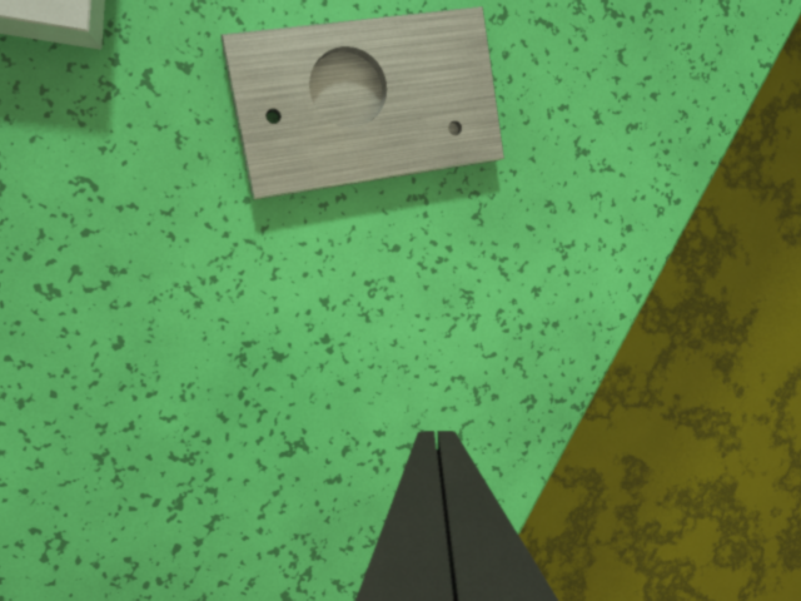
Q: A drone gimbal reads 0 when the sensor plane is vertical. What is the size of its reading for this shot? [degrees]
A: ~75 degrees
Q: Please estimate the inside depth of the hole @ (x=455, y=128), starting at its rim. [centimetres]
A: ~0.4 cm
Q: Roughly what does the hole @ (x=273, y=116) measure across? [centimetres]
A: ~0.5 cm
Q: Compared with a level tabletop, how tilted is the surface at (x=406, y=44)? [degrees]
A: ~0 degrees
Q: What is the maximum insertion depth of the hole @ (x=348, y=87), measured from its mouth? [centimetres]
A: ~0.7 cm
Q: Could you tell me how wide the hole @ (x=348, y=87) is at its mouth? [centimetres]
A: ~2.4 cm
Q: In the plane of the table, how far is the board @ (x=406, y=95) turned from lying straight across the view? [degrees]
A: ~10 degrees
